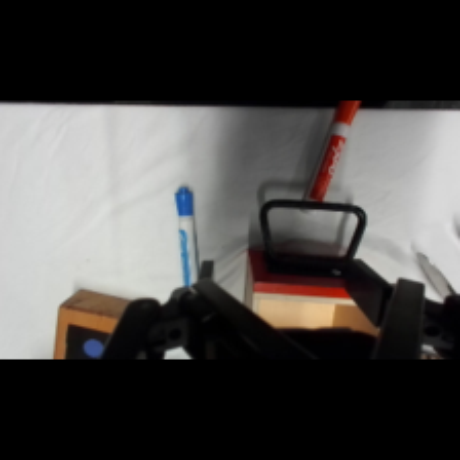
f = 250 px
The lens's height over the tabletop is 0.279 m.
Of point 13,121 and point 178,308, point 13,121 is lower.
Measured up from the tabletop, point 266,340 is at 0.213 m.
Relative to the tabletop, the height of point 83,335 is 0.037 m.
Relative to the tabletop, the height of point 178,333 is 0.186 m.
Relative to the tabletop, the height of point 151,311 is 0.191 m.
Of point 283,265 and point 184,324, point 283,265 is lower.
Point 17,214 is 0.000 m above the tabletop.
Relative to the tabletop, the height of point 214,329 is 0.196 m.
